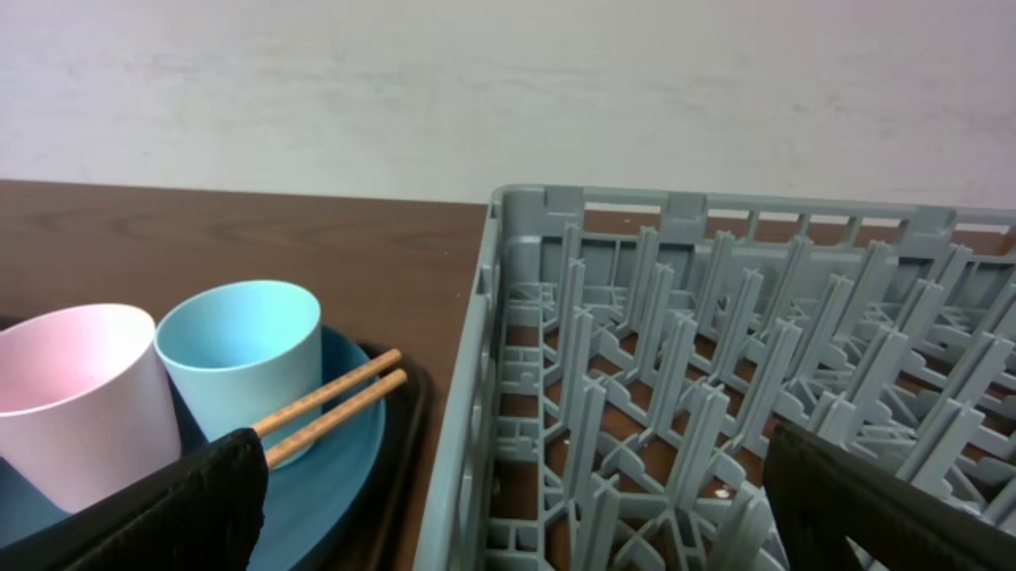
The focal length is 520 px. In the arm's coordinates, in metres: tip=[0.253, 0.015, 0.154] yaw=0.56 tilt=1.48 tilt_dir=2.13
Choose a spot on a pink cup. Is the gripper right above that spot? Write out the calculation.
Pink cup: at (89, 436)
Where the gripper would land: below the image
Gap right in the image ≈ -0.180 m
Gap up in the image ≈ 0.093 m
Image right, in the arm's axes = (cos(yaw), sin(yaw)) = (cos(0.56), sin(0.56)) = (0.847, 0.531)
Image up, in the arm's axes = (-sin(yaw), cos(yaw)) = (-0.531, 0.847)
Move = gap right × image right + gap up × image up = -0.180 × (0.847, 0.531) + 0.093 × (-0.531, 0.847) = (-0.202, -0.017) m
New position = tip + move = (0.253, 0.015) + (-0.202, -0.017) = (0.051, -0.002) m
Distance to move = √((-0.202)² + (-0.017)²) = 0.203 m
Lined up (within 0.02 m)? 0.203 ≥ 0.02, so no
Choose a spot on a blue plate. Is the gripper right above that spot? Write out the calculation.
Blue plate: at (315, 486)
Where the gripper would land: below the image
Gap right in the image ≈ -0.100 m
Gap up in the image ≈ 0.118 m
Image right, in the arm's axes = (cos(yaw), sin(yaw)) = (cos(0.56), sin(0.56)) = (0.847, 0.531)
Image up, in the arm's axes = (-sin(yaw), cos(yaw)) = (-0.531, 0.847)
Move = gap right × image right + gap up × image up = -0.100 × (0.847, 0.531) + 0.118 × (-0.531, 0.847) = (-0.147, 0.047) m
New position = tip + move = (0.253, 0.015) + (-0.147, 0.047) = (0.106, 0.062) m
Distance to move = √((-0.147)² + 0.047²) = 0.154 m
Lined up (within 0.02 m)? 0.154 ≥ 0.02, so no
